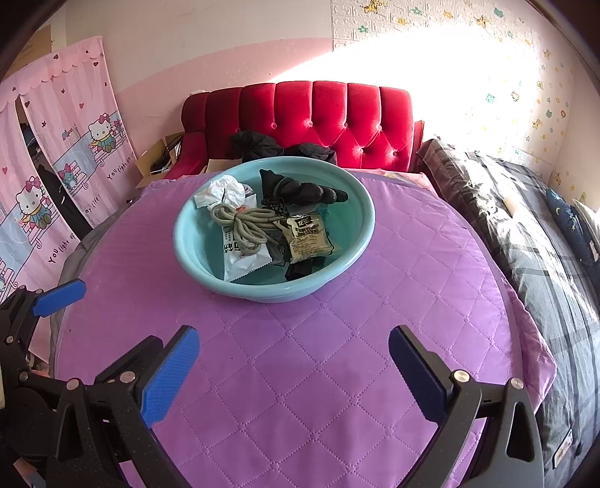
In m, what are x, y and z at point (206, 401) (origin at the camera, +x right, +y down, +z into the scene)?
(-0.111, 0.173, 0.230)

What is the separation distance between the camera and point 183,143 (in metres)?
1.045

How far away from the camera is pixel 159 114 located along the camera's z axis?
42.18 inches

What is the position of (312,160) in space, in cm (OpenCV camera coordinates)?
(2.8, -16.7, 36.1)

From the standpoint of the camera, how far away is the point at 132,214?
17.69 inches

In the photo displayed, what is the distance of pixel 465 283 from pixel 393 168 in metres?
1.000

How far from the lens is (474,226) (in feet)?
2.428

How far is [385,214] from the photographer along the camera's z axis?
40.0 cm

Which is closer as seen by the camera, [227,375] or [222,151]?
[227,375]

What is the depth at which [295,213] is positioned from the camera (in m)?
0.338

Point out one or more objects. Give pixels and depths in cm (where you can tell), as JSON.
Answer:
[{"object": "coiled beige rope", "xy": [247, 225]}, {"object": "dark rolled cloth", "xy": [303, 191], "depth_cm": 31.9}, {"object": "purple quilted cloth", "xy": [300, 394], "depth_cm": 23.3}, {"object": "bed", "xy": [525, 225]}, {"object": "teal basin", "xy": [209, 277], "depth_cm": 22.6}, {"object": "red sofa", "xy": [307, 116], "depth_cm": 97.8}]

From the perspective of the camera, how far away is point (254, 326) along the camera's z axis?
0.959 ft

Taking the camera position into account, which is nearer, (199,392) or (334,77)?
(199,392)

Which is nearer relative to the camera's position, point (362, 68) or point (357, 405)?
point (357, 405)

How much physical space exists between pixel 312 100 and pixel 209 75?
2.040 ft

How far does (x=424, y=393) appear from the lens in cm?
7.1

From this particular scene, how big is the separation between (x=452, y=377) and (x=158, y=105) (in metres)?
1.685

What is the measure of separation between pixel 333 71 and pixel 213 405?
1.371 meters
